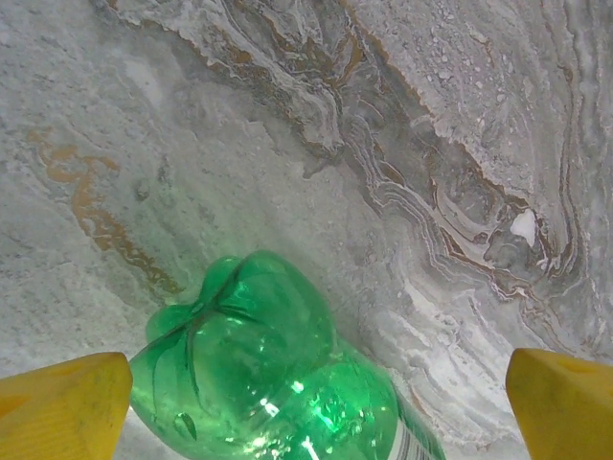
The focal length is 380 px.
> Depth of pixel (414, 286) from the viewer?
18.1cm
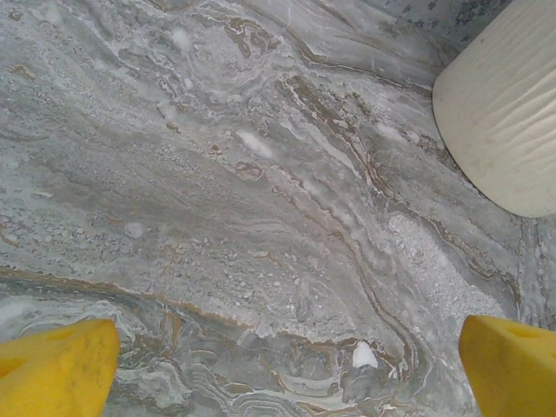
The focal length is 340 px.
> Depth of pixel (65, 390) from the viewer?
7.4cm
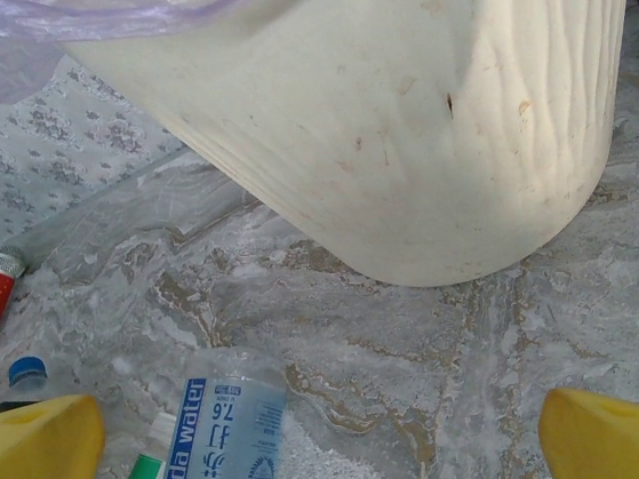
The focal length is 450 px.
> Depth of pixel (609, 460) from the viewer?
7.3cm
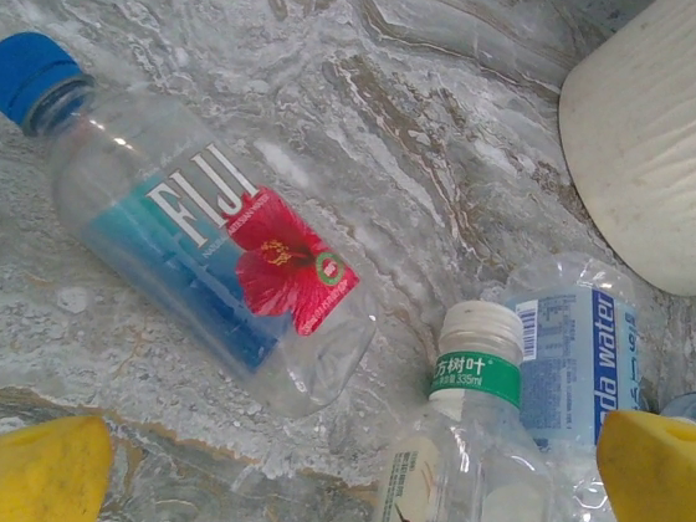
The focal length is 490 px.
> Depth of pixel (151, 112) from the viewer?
15.8cm
